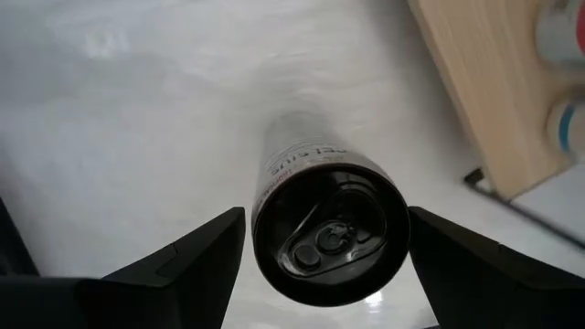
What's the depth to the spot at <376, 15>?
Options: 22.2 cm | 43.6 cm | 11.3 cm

22.2 cm

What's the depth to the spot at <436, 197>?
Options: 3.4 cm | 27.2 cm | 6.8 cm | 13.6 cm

27.2 cm

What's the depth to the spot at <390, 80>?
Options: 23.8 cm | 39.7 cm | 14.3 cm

23.8 cm

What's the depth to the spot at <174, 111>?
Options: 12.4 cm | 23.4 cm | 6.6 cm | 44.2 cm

23.4 cm

